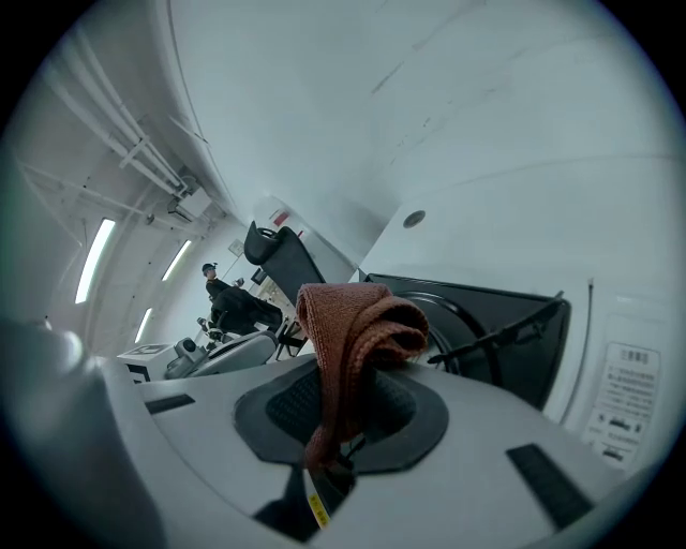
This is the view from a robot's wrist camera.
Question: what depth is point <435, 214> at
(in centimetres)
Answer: 34.5 centimetres.

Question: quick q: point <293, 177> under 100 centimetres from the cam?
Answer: Yep.

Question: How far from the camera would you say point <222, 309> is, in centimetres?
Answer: 145.3 centimetres.

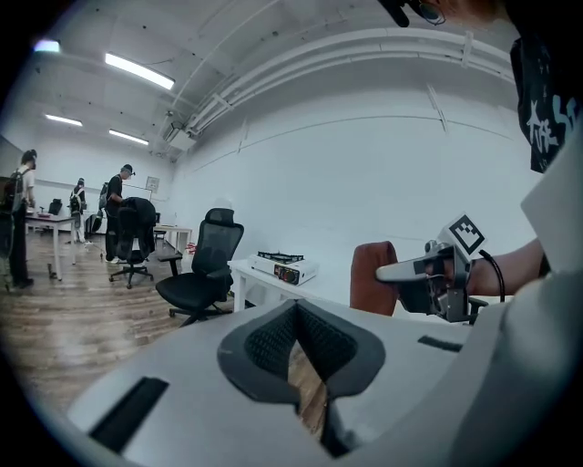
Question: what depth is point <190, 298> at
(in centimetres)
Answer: 78.2 centimetres.

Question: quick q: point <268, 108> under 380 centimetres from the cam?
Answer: Yep.

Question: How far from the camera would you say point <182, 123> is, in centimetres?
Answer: 214.7 centimetres.

